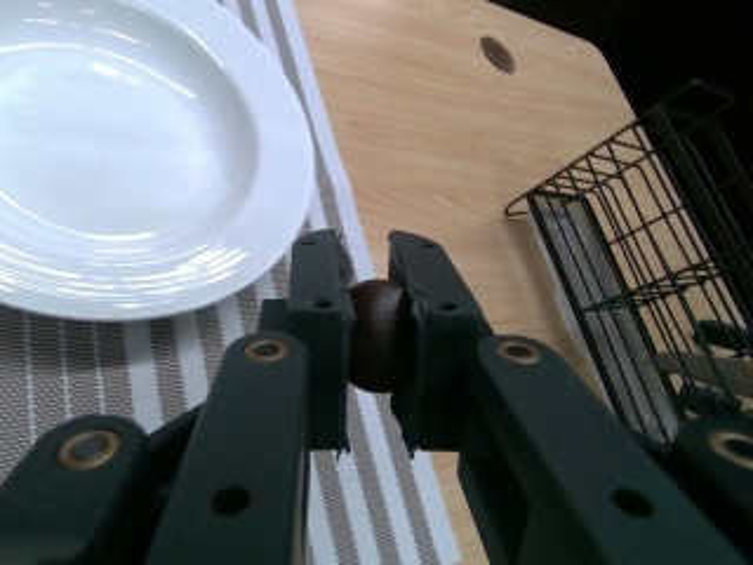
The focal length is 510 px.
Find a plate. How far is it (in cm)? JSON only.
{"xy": [64, 142], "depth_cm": 24.3}
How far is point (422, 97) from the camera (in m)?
0.424
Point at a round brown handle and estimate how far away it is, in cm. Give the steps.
Location: (372, 337)
Opposite edges: (381, 278), (381, 391)
Size in pixels = 391 - 278 = 113 px
True size ~ 2.2 cm
Distance from the camera = focal length * true size / size in pixels = 510 * 2.2 / 113 = 9.9 cm
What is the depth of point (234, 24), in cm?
29.3
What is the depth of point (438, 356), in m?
0.084
